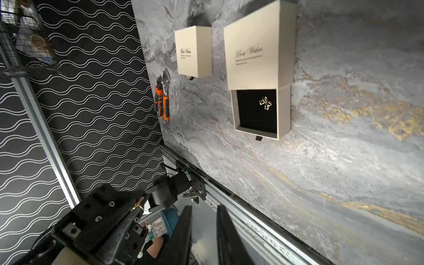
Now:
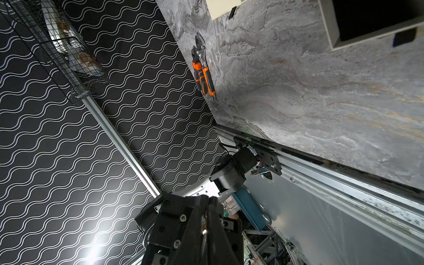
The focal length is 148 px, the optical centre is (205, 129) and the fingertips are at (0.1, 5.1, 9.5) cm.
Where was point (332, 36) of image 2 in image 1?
[236, 123]
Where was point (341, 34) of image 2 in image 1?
[240, 123]
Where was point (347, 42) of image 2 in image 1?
[242, 129]
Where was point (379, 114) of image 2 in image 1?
[254, 169]
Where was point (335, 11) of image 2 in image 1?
[238, 108]
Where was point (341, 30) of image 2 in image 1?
[240, 121]
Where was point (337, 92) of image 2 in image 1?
[239, 150]
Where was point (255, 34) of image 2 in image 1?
[204, 95]
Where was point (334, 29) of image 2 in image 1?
[237, 119]
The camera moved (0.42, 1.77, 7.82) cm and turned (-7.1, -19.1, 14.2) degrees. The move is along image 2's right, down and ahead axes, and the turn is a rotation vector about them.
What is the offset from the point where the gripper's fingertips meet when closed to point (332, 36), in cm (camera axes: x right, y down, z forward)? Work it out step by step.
Match in image 1: (236, 123)
Lens distortion: small, but non-square pixels can throw off triangulation
Depth by eye: about 13.2 cm
Right of the camera: about 11.4 cm
Down from the camera: about -7.7 cm
Offset = (right, down, depth) - fingertips = (11.4, -7.7, 13.2) - (0.1, 5.1, 9.5) = (11.3, -12.8, 3.7) cm
Would closing now pinch that exact spot? no
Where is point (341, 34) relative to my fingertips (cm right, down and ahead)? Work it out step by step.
Match in image 1: (240, 123)
Lens distortion: small, but non-square pixels can throw off triangulation
Depth by eye: about 13.1 cm
Right of the camera: about 12.1 cm
Down from the camera: about -7.8 cm
Offset = (right, down, depth) - fingertips = (12.1, -7.8, 13.1) - (0.1, 5.1, 9.5) = (12.0, -12.9, 3.6) cm
Would closing now pinch that exact spot? no
